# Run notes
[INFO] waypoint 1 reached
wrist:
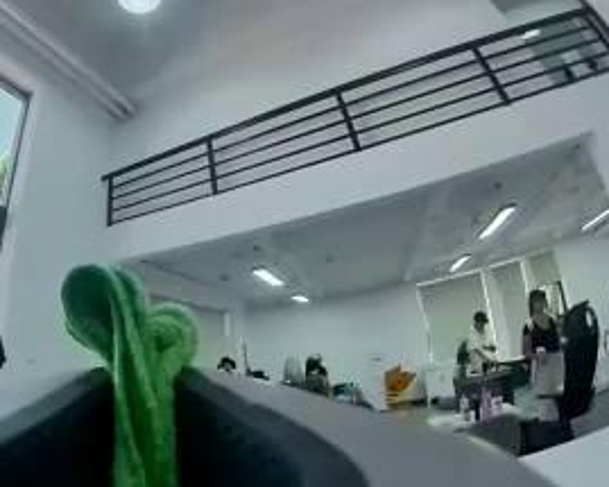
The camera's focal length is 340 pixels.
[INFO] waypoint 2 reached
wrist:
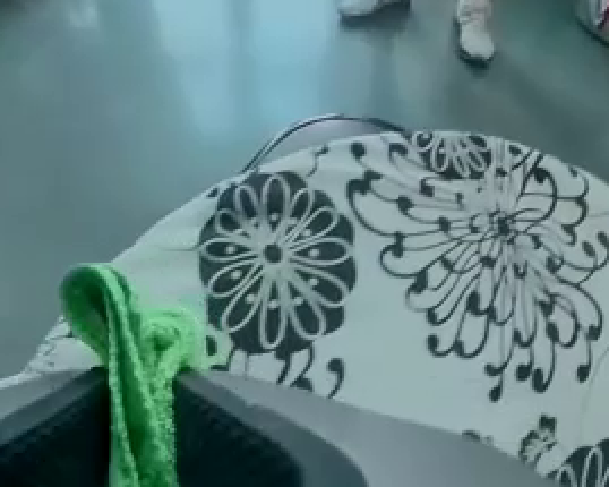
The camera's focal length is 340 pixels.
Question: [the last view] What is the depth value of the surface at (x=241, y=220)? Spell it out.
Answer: seventeen centimetres

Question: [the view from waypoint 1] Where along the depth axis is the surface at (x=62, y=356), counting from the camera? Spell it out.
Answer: two hundred seventy-one centimetres

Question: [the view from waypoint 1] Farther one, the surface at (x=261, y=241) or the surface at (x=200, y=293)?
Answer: the surface at (x=200, y=293)

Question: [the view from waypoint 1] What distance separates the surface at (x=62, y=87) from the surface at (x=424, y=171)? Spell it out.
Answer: four hundred fifteen centimetres

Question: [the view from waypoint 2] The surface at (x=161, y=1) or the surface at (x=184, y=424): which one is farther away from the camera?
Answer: the surface at (x=161, y=1)

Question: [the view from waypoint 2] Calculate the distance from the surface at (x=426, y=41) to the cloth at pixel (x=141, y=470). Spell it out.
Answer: one hundred twenty-one centimetres

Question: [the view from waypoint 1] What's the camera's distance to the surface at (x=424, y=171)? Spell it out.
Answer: two hundred ninety-four centimetres

